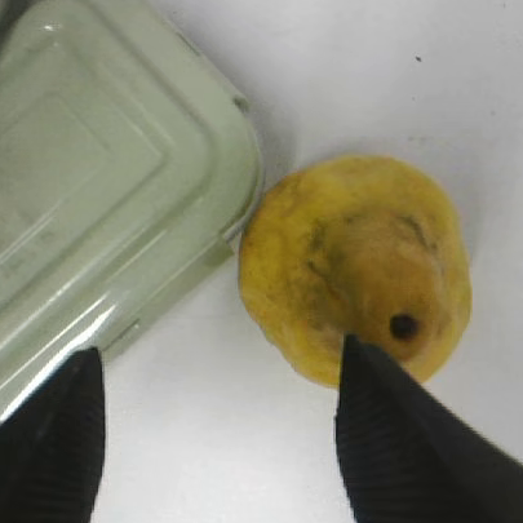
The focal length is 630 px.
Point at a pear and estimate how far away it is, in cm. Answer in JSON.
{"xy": [354, 260], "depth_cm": 15.4}
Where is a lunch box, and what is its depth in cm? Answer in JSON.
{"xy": [20, 216], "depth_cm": 18.0}
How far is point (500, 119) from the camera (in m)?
0.230
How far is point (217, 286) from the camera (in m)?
0.236
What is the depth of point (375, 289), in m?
0.148
